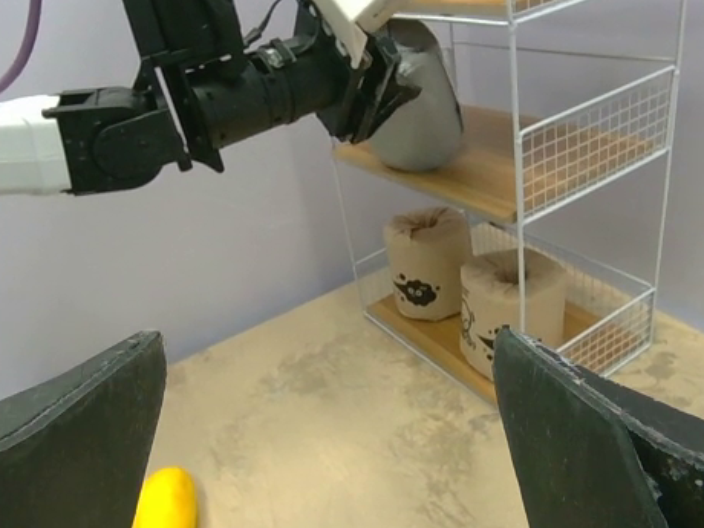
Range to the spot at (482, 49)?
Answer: 826 mm
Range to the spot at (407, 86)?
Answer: 488 mm
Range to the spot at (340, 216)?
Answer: 909 mm
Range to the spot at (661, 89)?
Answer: 590 mm
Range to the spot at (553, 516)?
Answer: 110 mm
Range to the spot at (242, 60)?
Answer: 398 mm
